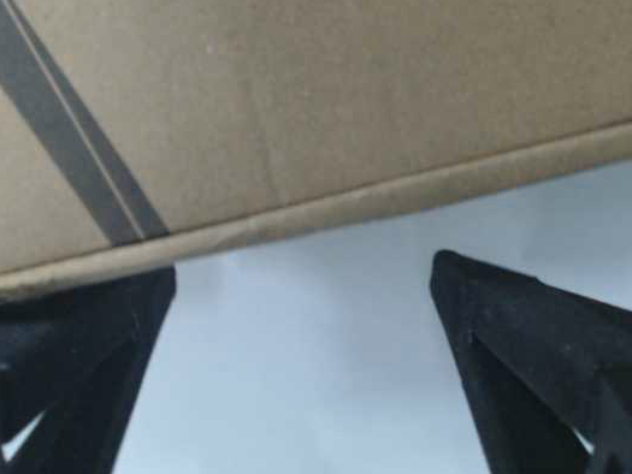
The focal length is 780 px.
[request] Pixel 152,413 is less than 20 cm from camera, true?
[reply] No.
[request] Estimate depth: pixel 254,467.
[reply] 26.3 cm.
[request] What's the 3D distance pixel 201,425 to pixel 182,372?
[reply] 1.9 cm.
